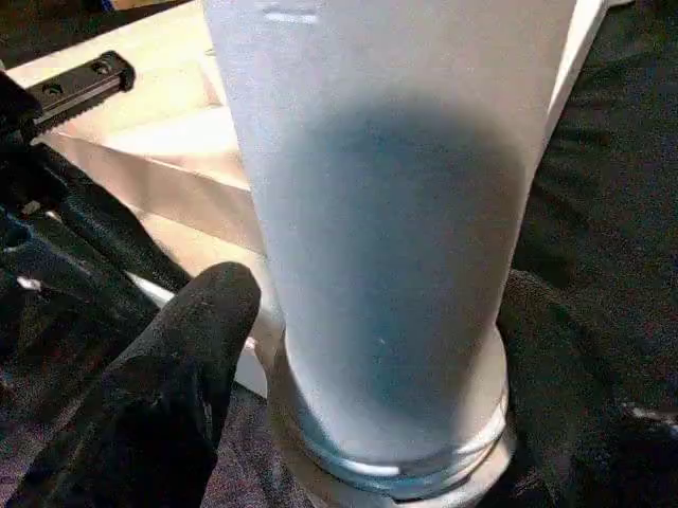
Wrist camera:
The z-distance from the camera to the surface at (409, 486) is 3 in.
